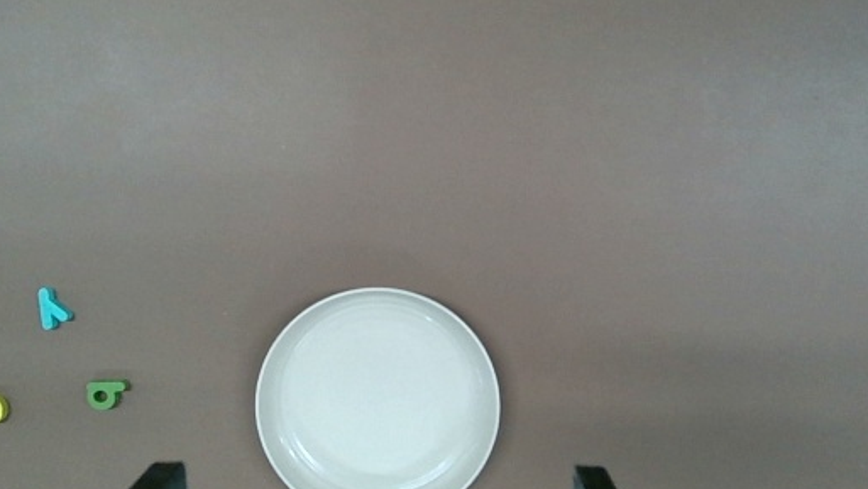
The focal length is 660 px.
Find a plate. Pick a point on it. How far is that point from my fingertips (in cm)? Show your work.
Where the fingertips would meet: at (385, 481), depth ≈ 16.4 cm
Plate: at (378, 393), depth ≈ 54.9 cm
Forward = object depth − fingertip depth = 54.9 − 16.4 = 38.5 cm
Right of the fingertips ≈ -3.2 cm
Down from the fingertips ≈ 6.6 cm
Distance = √(forward² + right² + down²) = √(38.5² + (-3.2)² + 6.6²) = 39.2 cm
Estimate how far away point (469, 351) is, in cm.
54.2
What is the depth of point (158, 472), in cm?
14.1
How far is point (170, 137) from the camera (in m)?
0.539
